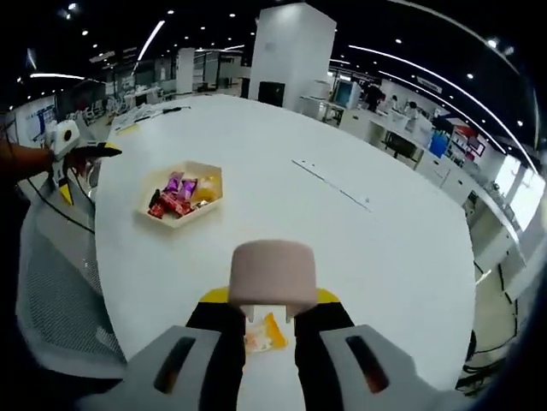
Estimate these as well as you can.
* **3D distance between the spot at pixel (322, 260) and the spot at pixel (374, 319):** 0.141 m
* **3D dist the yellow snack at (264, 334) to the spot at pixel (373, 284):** 0.203 m
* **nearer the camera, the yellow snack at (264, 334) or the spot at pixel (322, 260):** the yellow snack at (264, 334)
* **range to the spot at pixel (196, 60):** 4.311 m
